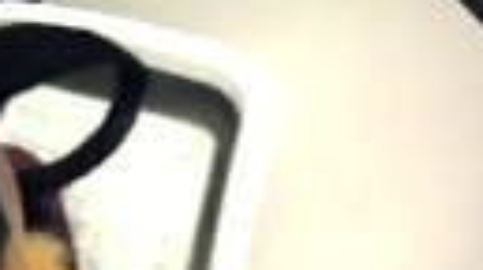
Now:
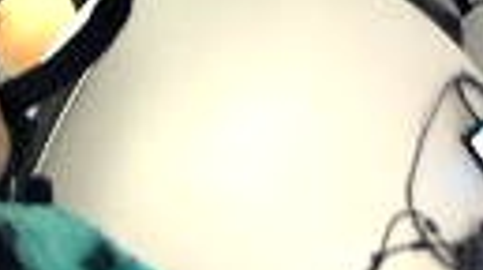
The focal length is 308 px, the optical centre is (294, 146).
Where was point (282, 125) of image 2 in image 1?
[408, 238]
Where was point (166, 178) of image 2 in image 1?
out of view
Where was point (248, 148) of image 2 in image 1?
[379, 268]
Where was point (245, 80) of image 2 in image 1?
[374, 185]
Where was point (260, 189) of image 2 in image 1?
out of view
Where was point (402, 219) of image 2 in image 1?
out of view
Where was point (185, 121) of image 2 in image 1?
[318, 246]
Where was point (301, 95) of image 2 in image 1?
[424, 199]
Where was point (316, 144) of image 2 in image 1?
[433, 254]
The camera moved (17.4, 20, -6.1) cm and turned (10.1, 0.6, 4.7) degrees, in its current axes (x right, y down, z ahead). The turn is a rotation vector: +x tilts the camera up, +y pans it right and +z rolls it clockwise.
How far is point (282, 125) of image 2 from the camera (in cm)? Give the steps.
Same point in image 1: (408, 238)
Lens distortion: too large to triangulate
Depth ~ 41.1 cm
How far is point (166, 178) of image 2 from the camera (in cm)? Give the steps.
Same point in image 1: out of view, so can't triangulate
Depth ~ 33.6 cm
